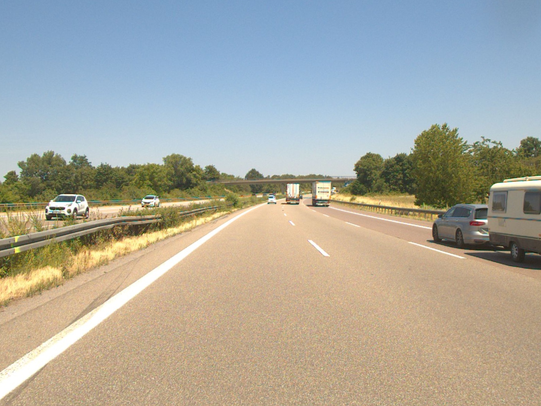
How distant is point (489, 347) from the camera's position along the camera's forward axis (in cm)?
634

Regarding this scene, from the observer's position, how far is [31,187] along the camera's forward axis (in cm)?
6466

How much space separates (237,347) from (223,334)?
668mm

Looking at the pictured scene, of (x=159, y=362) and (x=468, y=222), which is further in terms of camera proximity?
(x=468, y=222)

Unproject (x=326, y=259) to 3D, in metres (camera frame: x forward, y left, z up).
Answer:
(15.23, -1.43, -1.37)

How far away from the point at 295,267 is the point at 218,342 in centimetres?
698

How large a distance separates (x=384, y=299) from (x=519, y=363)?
3542 millimetres

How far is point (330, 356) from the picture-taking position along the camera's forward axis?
576cm

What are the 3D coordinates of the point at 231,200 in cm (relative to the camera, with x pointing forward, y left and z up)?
(7374, 476, 25)

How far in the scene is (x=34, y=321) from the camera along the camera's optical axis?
288 inches

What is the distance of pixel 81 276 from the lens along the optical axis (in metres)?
11.9

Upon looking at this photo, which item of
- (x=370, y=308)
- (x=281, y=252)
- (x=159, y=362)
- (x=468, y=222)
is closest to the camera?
(x=159, y=362)

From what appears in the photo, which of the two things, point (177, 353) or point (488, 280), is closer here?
point (177, 353)

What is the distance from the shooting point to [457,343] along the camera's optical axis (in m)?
6.39

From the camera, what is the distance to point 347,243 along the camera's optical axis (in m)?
20.7

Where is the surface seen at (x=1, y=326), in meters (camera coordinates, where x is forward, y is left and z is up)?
(7.24, 3.25, -1.42)

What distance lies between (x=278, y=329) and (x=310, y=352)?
3.45ft

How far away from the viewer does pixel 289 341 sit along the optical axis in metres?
6.43

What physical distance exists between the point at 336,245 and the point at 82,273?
9.59m

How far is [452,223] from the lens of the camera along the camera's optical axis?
21044 millimetres

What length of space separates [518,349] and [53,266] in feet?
30.9

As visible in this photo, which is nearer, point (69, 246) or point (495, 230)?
point (69, 246)

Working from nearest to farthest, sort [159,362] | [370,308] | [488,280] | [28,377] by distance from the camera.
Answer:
1. [28,377]
2. [159,362]
3. [370,308]
4. [488,280]
